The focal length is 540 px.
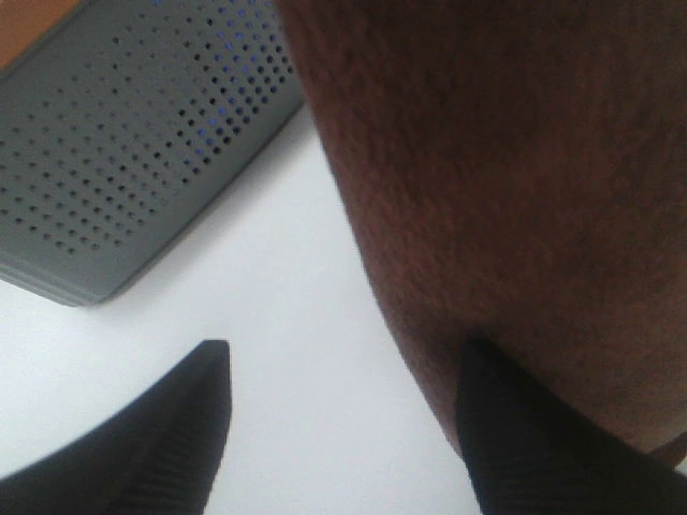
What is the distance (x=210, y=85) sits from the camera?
0.869 ft

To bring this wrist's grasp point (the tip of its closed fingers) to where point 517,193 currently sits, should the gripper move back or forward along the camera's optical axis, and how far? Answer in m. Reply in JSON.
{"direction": "back", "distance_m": 0.033}

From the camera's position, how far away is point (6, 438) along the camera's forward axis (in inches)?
11.00

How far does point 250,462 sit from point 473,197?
0.632ft

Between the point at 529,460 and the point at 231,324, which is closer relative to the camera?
the point at 529,460

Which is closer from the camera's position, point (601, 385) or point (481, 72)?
point (481, 72)

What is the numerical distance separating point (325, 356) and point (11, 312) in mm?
199

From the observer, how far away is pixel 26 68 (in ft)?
0.657

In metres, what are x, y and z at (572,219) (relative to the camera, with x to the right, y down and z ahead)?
(0.039, -0.003, 0.092)

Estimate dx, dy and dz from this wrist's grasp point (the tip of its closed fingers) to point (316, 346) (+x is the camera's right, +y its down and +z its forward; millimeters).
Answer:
(-13, 19, 132)

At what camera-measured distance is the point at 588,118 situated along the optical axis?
3.13 inches

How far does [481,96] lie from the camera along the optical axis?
7.5 centimetres

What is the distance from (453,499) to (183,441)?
151mm

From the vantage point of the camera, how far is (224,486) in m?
0.236

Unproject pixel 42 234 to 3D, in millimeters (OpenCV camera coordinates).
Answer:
(-134, -2, 241)

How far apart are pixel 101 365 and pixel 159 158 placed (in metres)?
0.113

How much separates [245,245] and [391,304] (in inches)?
7.35

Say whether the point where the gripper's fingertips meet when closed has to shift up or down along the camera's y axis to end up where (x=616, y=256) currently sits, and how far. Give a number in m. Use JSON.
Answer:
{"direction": "up", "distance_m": 0.028}

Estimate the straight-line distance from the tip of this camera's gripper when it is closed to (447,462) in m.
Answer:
0.116

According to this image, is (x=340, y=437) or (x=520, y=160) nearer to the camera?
(x=520, y=160)

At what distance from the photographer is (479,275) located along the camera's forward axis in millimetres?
101

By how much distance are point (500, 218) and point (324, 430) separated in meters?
0.170

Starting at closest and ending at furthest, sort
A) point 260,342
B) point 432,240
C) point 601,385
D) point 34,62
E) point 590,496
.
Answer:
point 590,496 < point 432,240 < point 601,385 < point 34,62 < point 260,342

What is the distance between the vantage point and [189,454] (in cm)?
9.2

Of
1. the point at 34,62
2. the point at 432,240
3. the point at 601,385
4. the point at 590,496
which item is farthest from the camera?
the point at 34,62

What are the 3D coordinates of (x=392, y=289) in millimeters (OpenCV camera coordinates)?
(10, 10, 112)

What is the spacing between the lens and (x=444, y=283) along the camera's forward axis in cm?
10.4
